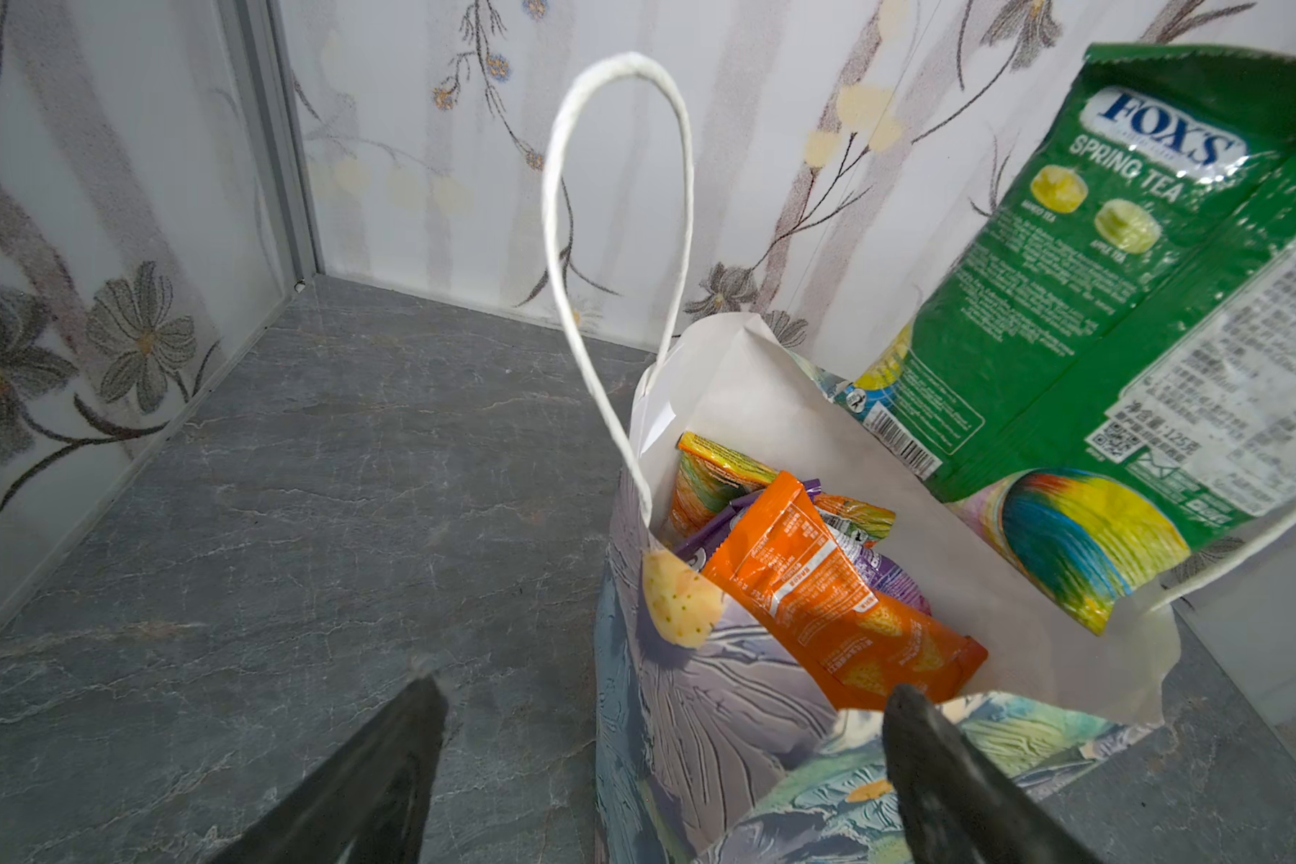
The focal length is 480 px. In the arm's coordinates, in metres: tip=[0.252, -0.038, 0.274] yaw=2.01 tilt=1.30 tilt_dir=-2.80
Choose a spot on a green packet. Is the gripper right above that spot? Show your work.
Green packet: at (1101, 394)
Going straight down, the gripper lands: below the picture
Gap right in the picture ≈ 0.144 m
Gap up in the picture ≈ 0.091 m
Picture right, in the arm's axes = (cos(yaw), sin(yaw)) = (cos(2.01), sin(2.01)) = (-0.425, 0.905)
Picture up, in the arm's axes = (-sin(yaw), cos(yaw)) = (-0.905, -0.425)
Move = gap right × picture right + gap up × picture up = 0.144 × (-0.425, 0.905) + 0.091 × (-0.905, -0.425) = (-0.144, 0.092) m
Target = tip + move = (0.252, -0.038) + (-0.144, 0.092) = (0.108, 0.054) m
Distance to move = √((-0.144)² + 0.092²) = 0.171 m
Lined up (within 0.02 m)? 0.171 ≥ 0.02, so no
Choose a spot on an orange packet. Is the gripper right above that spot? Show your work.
Orange packet: at (861, 640)
Going straight down, the gripper lands: below the picture
Gap right in the picture ≈ 0.124 m
Gap up in the picture ≈ 0.063 m
Picture right, in the arm's axes = (cos(yaw), sin(yaw)) = (cos(2.01), sin(2.01)) = (-0.425, 0.905)
Picture up, in the arm's axes = (-sin(yaw), cos(yaw)) = (-0.905, -0.425)
Move = gap right × picture right + gap up × picture up = 0.124 × (-0.425, 0.905) + 0.063 × (-0.905, -0.425) = (-0.110, 0.085) m
Target = tip + move = (0.252, -0.038) + (-0.110, 0.085) = (0.142, 0.047) m
Distance to move = √((-0.110)² + 0.085²) = 0.139 m
Lined up (within 0.02 m)? 0.139 ≥ 0.02, so no
